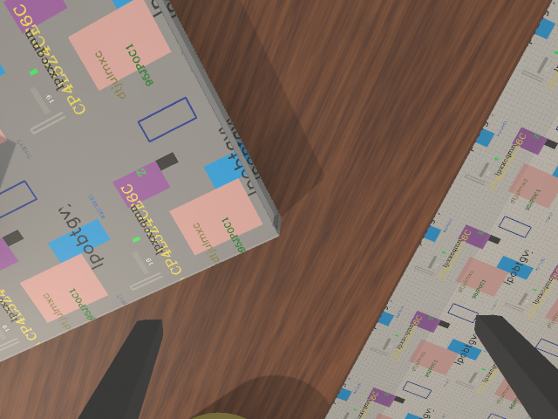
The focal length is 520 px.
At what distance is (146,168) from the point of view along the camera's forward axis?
18.9 cm

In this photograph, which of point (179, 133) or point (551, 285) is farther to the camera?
point (551, 285)

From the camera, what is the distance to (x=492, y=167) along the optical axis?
44.04 inches

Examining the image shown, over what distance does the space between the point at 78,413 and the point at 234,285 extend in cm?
10.5

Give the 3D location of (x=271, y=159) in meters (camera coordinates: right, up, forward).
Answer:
(-0.003, 0.020, 0.210)

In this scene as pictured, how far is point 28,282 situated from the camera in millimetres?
205

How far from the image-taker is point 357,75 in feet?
0.651

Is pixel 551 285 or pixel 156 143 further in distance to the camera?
pixel 551 285

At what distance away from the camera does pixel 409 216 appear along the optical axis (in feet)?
0.707

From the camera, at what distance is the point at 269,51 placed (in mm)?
197

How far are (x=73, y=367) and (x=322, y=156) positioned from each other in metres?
0.153

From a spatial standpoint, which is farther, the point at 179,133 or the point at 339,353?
the point at 339,353

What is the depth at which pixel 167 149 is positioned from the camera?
18.7cm

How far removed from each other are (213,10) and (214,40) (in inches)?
0.41

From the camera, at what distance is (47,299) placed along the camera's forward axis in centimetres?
20.7

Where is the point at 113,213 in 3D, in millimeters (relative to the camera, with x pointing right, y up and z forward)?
(-62, -1, 195)

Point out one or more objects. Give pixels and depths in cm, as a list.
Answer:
- book (66, 170): 19.0 cm

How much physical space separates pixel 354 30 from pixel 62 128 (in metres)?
0.113
